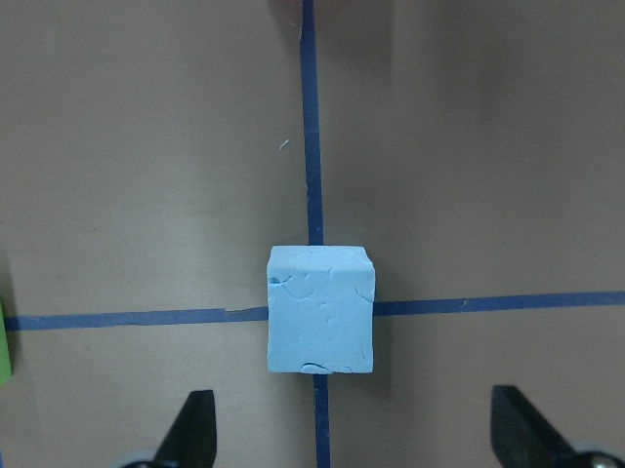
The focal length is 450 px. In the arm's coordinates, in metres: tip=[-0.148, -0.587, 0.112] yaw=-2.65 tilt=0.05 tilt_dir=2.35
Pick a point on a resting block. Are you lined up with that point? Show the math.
Resting block: at (319, 285)
Going straight down, the gripper lands at: (336, 314)
Error right in the picture ≈ -0.009 m
Error up in the picture ≈ 0.016 m
Picture right, in the arm's axes = (cos(yaw), sin(yaw)) = (cos(-2.65), sin(-2.65)) = (-0.882, -0.472)
Picture up, in the arm's axes = (-sin(yaw), cos(yaw)) = (0.472, -0.882)
Move = error right × picture right + error up × picture up = -0.009 × (-0.882, -0.472) + 0.016 × (0.472, -0.882) = (0.015, -0.010) m
Target = tip + move = (-0.148, -0.587) + (0.015, -0.010) = (-0.133, -0.597) m
Length of the move = √(0.015² + (-0.010)²) = 0.018 m
Lined up (within 0.02 m)? 0.018 < 0.02, so yes
